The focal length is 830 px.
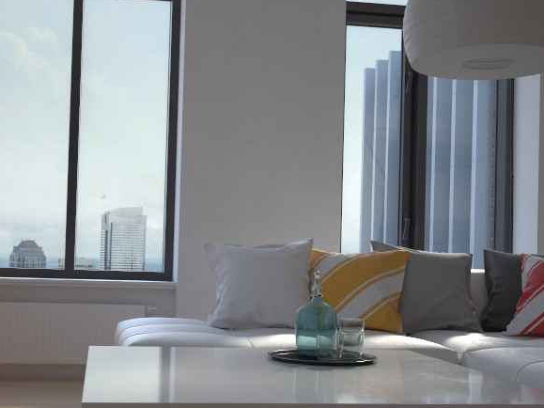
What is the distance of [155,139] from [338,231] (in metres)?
1.34

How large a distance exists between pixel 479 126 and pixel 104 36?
2633mm

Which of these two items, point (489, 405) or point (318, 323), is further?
point (318, 323)

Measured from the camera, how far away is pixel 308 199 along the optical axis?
16.9 ft

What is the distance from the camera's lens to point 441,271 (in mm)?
4097

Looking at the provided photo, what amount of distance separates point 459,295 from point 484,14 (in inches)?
65.9

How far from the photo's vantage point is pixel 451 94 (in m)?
5.88

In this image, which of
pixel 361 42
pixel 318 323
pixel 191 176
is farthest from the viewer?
pixel 361 42

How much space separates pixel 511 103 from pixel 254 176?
5.00ft

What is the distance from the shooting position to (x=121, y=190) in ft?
17.6

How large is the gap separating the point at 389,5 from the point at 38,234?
2.80m

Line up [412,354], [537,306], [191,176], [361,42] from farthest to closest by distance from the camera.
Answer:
[361,42] > [191,176] > [537,306] > [412,354]

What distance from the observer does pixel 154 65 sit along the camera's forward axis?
5.47 metres

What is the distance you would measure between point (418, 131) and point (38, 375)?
2.93 m

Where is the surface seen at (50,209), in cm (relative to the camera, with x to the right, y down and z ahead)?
(-142, 3, 527)

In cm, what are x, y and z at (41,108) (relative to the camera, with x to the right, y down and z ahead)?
(-148, -61, 530)

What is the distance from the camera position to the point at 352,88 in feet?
18.8

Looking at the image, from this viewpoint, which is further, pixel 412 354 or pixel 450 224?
pixel 450 224

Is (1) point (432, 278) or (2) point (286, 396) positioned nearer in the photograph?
(2) point (286, 396)

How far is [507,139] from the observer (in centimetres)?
581

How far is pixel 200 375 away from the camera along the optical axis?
2059mm

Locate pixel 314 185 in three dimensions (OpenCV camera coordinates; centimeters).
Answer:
(26, -11, 516)

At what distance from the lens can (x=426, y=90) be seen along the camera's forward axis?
5710 millimetres
